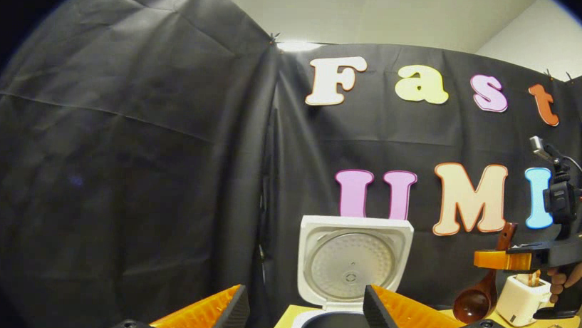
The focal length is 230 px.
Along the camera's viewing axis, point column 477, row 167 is 63 cm out.
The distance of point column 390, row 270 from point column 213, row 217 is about 50 cm.
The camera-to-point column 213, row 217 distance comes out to 63 cm.
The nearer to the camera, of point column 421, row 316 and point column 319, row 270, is point column 421, row 316.
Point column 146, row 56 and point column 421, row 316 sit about 62 cm from each other.
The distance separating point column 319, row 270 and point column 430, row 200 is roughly 51 cm.
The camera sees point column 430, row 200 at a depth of 67 cm.
